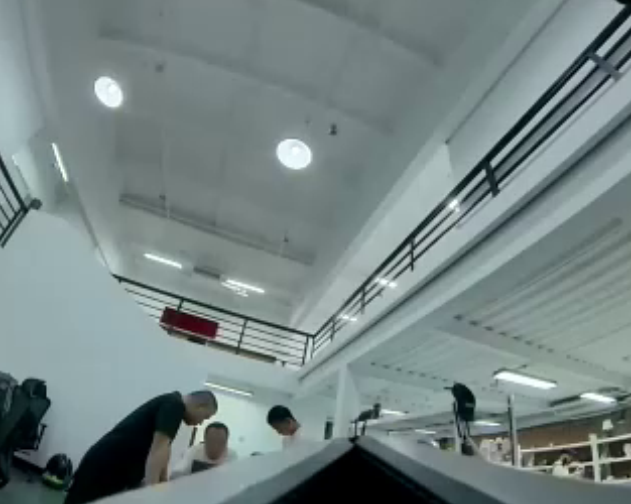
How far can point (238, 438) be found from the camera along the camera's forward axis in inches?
216.95

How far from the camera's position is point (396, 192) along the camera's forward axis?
472.8cm

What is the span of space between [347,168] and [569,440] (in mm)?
7316

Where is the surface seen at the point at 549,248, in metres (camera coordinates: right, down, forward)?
(1.499, -0.058, 1.654)

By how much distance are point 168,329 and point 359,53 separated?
19.181ft

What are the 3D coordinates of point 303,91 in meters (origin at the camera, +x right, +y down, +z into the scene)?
(-0.226, -2.614, 4.782)

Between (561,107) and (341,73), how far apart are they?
330.2 cm

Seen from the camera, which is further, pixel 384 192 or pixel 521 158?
pixel 384 192

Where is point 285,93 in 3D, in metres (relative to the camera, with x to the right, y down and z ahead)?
(-0.520, -2.603, 4.832)

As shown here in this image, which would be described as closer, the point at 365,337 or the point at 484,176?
the point at 484,176

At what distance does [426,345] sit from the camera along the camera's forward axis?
3.700m

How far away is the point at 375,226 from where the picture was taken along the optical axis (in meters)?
5.318

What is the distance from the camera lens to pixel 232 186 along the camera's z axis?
6.589 m

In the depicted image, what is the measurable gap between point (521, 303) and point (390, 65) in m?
3.789

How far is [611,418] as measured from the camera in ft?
12.446

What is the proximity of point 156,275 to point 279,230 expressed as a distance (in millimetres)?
4716

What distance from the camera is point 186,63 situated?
4.620 metres

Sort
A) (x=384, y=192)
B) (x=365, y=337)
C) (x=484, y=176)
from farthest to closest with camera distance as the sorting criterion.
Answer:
1. (x=384, y=192)
2. (x=365, y=337)
3. (x=484, y=176)

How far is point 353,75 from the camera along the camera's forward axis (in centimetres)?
442.5

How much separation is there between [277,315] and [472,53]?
28.680ft

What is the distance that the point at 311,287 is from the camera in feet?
25.958

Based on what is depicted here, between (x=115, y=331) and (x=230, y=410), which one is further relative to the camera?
(x=230, y=410)

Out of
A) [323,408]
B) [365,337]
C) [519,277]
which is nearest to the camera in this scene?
[519,277]
